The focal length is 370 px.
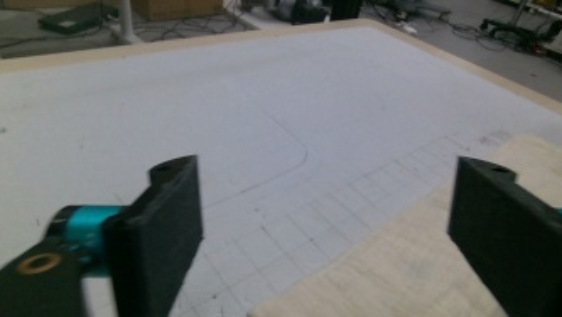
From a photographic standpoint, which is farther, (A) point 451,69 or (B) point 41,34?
(B) point 41,34

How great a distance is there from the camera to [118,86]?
0.334 metres

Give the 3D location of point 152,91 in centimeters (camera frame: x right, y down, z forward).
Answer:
(-11.6, -6.0, 33.5)

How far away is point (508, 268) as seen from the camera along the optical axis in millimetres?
78

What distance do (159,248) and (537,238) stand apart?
0.243 feet

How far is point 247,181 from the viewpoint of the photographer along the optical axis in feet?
0.842

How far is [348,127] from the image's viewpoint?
333 mm

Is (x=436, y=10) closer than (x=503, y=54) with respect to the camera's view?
No

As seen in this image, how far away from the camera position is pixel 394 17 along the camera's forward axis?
3.059m

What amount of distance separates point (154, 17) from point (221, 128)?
2.245m

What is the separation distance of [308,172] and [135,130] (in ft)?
0.449

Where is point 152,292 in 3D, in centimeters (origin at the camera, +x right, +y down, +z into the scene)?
(-2.5, 2.6, 7.0)

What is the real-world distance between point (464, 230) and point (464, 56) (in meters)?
2.876

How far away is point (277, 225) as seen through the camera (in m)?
0.228

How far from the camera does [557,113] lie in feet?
1.393

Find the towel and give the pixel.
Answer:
[414,289]

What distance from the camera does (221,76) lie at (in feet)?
1.240

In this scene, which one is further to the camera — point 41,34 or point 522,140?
point 41,34
